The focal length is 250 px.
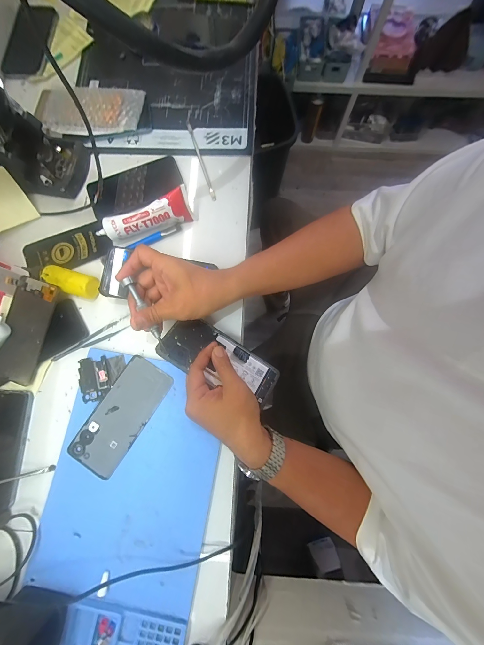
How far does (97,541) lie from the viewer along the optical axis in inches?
12.78

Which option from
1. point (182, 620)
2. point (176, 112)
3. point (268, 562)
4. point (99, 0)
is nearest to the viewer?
point (99, 0)

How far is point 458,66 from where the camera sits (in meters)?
1.023

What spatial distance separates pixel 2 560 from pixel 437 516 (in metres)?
0.521

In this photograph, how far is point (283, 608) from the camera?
36.4 centimetres

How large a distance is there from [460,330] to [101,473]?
0.443m

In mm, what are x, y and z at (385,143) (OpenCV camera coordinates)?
(747, -933, 1300)

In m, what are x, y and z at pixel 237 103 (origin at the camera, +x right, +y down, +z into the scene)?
(-0.009, -0.406, 0.463)

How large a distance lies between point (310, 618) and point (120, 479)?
33.2 cm

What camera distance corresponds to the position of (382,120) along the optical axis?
121.8 centimetres

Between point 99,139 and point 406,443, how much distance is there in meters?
0.636

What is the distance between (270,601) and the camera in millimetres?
373

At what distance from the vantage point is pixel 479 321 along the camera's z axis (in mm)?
186

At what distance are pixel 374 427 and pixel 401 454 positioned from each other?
38 millimetres

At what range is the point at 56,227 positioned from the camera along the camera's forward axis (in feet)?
1.400

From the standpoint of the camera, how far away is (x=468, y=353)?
7.37 inches

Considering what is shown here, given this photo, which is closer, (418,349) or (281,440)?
(418,349)

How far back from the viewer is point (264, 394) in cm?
34.4

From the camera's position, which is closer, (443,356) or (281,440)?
(443,356)

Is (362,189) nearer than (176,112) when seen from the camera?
No

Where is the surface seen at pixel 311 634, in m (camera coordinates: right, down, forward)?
(0.091, 0.412, 0.330)

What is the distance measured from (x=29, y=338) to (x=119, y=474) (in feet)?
0.776

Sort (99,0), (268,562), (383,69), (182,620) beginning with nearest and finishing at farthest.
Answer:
(99,0), (182,620), (268,562), (383,69)
